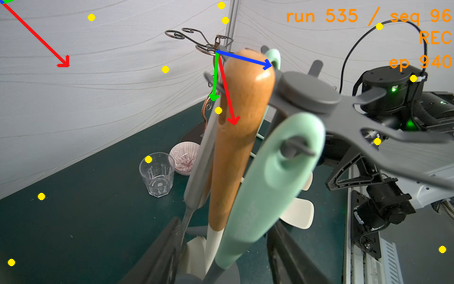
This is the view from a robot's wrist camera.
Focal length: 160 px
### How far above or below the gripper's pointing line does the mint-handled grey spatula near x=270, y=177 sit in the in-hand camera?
Up: 2.1 inches.

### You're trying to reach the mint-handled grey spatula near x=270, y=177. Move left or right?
Right.

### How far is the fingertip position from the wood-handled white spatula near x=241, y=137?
Approximately 2.3 inches.

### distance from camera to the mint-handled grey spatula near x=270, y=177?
Approximately 2.1 inches.

